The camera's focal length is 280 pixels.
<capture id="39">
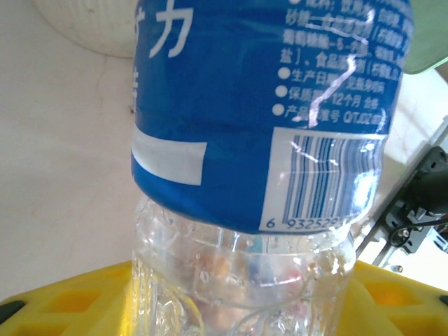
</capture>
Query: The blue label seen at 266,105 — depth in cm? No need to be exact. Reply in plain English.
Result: 6 cm, roughly.
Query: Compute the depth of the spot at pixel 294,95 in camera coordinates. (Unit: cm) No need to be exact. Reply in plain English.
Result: Around 6 cm.
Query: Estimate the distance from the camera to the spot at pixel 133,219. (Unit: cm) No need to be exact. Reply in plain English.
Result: 30 cm, roughly.
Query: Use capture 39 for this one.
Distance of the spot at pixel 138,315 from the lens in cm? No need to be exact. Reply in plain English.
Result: Depth: 8 cm.
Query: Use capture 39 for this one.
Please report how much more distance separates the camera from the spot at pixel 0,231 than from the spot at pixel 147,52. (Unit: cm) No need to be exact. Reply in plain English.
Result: By about 20 cm.
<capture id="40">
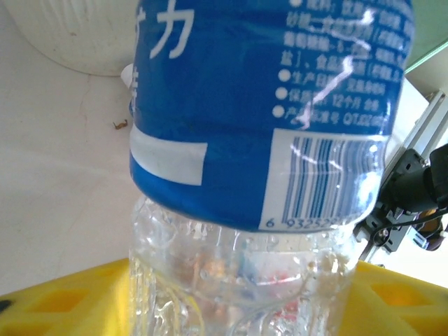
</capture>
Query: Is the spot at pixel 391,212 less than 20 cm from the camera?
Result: No.
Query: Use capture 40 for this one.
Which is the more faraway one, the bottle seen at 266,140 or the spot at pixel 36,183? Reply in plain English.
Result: That's the spot at pixel 36,183.
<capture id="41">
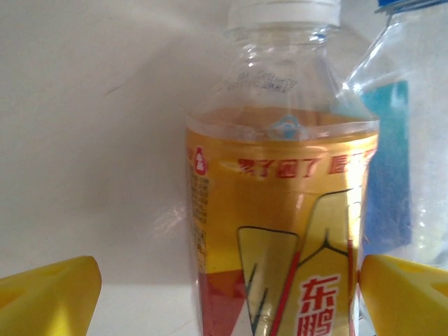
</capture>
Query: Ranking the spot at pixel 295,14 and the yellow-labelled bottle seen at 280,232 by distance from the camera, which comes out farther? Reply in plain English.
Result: The spot at pixel 295,14 is further.
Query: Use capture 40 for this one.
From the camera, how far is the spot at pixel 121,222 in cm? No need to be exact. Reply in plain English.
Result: Depth: 31 cm.
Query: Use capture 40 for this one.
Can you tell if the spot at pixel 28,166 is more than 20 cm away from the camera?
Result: Yes.
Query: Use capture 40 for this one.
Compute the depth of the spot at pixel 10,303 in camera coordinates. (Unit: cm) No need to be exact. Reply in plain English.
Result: It's about 6 cm away.
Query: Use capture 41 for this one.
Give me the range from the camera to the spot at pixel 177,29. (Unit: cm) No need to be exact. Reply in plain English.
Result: The camera is 10 cm from the spot at pixel 177,29.
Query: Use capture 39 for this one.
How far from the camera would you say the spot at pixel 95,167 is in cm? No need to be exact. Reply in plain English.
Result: 30 cm, roughly.
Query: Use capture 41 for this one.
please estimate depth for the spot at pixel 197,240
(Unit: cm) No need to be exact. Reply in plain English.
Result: Close to 8 cm.
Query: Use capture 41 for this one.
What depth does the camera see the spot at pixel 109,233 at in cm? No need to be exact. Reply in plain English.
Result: Looks like 12 cm.
